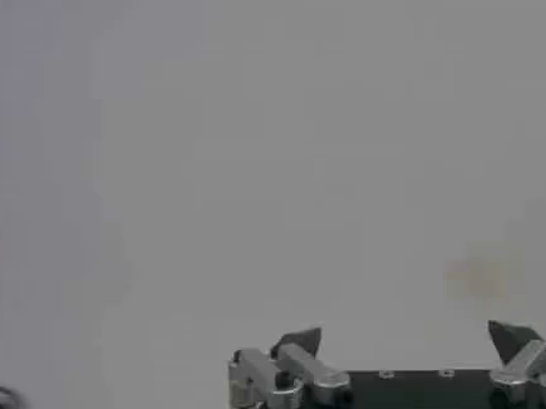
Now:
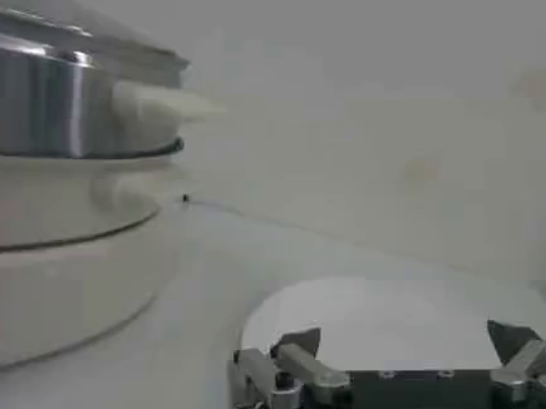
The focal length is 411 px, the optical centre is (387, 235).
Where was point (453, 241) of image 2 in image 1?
out of view
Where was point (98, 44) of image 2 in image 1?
out of view
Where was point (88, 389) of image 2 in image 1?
out of view
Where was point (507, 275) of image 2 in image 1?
out of view
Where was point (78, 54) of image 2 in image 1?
out of view
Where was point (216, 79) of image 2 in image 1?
[138, 340]
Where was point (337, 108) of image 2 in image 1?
[270, 345]
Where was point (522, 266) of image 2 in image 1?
out of view
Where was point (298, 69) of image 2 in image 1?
[223, 313]
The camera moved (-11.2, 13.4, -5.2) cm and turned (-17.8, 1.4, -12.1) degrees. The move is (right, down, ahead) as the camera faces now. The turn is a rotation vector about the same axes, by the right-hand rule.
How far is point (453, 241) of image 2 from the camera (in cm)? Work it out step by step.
Match in image 1: out of view, so can't triangulate
Estimated depth ≈ 70.9 cm
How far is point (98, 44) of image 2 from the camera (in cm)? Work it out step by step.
Match in image 1: out of view, so can't triangulate
Estimated depth ≈ 24.5 cm
